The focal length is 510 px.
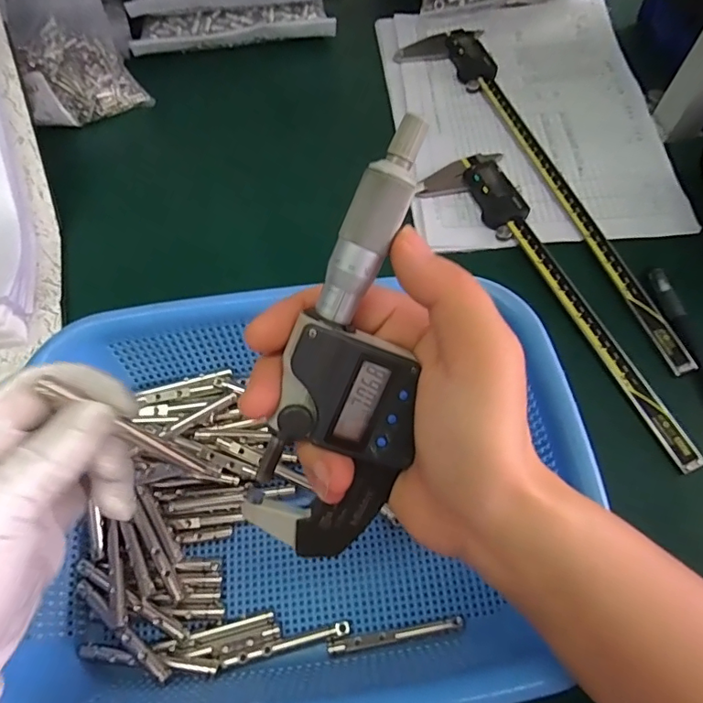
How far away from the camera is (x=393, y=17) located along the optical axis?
50.6 centimetres

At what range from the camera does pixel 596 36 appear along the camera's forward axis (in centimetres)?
48.7

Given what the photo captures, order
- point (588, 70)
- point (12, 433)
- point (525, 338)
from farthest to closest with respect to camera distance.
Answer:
1. point (588, 70)
2. point (525, 338)
3. point (12, 433)

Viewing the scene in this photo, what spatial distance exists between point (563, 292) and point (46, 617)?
37.3 centimetres

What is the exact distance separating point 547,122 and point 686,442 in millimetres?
288

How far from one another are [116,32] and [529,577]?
559 millimetres

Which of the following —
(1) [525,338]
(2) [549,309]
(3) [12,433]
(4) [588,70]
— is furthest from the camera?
(4) [588,70]

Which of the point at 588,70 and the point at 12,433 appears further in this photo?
the point at 588,70

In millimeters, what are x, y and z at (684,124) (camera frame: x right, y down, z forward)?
(272, -186, 416)

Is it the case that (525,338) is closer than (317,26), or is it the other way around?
(525,338)

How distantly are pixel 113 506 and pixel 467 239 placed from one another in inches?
12.11

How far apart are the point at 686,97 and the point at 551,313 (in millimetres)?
207

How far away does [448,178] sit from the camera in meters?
0.418

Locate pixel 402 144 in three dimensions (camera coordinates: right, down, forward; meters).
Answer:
(0.017, -0.067, 0.166)

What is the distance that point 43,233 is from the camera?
1.329ft

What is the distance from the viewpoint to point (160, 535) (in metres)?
0.292

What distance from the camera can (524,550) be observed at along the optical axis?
0.531ft

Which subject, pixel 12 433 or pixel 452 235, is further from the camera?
pixel 452 235

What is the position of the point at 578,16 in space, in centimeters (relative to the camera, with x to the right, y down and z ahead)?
(22.1, -32.7, 49.7)

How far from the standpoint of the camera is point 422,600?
0.931ft

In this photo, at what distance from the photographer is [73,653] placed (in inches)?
10.31

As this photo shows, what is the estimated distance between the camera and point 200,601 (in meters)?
0.283

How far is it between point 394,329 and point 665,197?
1.098 ft
